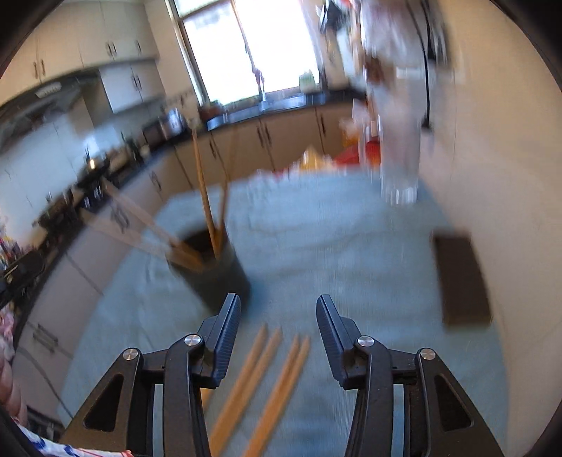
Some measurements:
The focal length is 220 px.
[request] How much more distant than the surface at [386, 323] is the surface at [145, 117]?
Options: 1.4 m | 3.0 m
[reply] 1.4 m
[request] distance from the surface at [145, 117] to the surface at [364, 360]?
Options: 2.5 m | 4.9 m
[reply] 2.5 m
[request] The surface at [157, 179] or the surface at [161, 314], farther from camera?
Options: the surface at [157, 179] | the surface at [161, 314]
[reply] the surface at [157, 179]
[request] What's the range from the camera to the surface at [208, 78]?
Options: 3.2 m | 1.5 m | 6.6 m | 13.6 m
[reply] 1.5 m
